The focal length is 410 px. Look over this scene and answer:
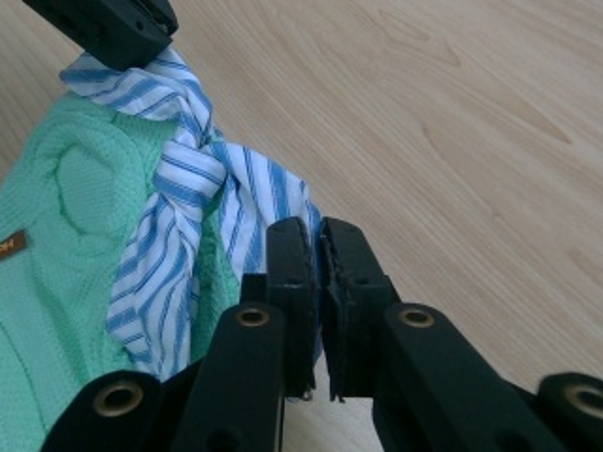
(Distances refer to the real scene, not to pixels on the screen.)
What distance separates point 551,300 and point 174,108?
0.17m

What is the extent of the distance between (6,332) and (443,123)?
228 mm

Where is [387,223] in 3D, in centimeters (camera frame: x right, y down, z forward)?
(4.0, -0.1, 19.4)

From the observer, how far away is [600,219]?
0.20m

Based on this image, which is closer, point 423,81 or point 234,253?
point 234,253

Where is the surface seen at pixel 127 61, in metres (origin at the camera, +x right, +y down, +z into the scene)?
(-0.050, -0.047, 0.114)

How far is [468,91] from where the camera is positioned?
9.08 inches

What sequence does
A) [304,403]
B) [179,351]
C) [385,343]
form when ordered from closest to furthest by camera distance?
[385,343] → [179,351] → [304,403]

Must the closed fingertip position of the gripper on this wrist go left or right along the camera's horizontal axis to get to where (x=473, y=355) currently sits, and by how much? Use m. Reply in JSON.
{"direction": "right", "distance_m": 0.024}

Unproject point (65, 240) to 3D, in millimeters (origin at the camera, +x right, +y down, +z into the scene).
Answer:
(-101, 6, 168)

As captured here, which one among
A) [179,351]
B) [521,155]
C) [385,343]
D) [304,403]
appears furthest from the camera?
[521,155]

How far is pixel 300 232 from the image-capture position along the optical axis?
0.297 ft

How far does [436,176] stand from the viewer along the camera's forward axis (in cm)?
20.6

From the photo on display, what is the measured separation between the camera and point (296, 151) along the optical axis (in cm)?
20.9

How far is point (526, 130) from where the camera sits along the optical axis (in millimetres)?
220

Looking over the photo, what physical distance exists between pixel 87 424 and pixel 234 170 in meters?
0.06

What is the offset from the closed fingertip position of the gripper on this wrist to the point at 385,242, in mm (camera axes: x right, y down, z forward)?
(36, 1, 77)

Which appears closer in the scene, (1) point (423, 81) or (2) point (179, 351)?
(2) point (179, 351)

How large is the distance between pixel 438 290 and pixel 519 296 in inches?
1.36

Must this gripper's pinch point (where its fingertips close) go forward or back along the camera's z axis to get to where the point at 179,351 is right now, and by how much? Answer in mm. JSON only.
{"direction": "back", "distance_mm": 19}

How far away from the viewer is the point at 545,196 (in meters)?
0.20

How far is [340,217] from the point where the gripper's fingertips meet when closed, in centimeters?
8.4

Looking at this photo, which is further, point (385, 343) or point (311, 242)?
point (311, 242)

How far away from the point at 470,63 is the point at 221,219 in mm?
204

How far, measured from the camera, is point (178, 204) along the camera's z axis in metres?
0.10

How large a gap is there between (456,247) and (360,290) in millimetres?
130

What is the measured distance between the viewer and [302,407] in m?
0.16
